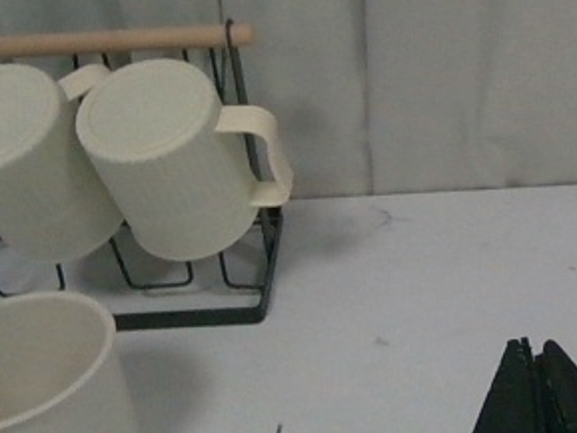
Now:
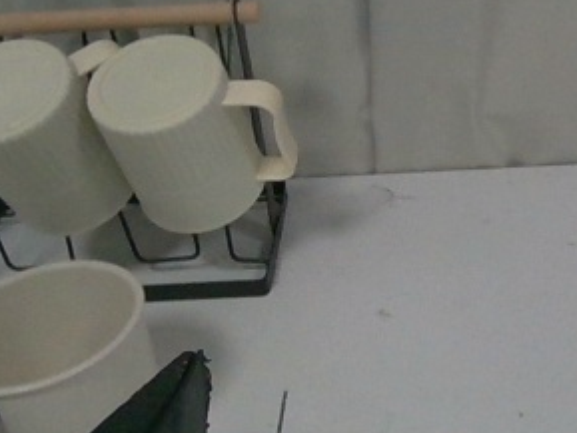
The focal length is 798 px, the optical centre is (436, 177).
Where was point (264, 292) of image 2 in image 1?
[258, 320]
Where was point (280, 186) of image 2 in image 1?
[275, 210]
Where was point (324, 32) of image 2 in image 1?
[320, 53]
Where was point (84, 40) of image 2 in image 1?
[75, 64]
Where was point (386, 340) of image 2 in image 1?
[383, 370]
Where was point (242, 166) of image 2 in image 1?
[235, 192]
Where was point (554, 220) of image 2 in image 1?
[554, 243]
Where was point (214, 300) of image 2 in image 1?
[207, 328]
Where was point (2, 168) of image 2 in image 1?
out of view
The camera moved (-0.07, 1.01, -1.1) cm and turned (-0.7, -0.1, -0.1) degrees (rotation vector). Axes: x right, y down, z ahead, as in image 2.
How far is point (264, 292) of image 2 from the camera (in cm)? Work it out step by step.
Same point in image 1: (258, 320)
Lens distortion: small
With the camera's turn undone = (258, 320) rotated by (0.7, 0.1, 0.1) degrees = (260, 310)
Parallax in y = 310 − 292 = 18 px
Pixels from centre = 310 − 177 = 133 px
Depth = (focal length × move down − pixels from centre × move ahead) / parallax = (798 × 1.01 − 133 × (-1.1)) / 18 = (805.98 − (-146.3)) / 18 = 952.28 / 18 = 52.9 cm
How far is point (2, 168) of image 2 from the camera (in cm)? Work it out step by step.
Same point in image 1: out of view, so can't triangulate
Depth by eye ≈ 43.4 cm
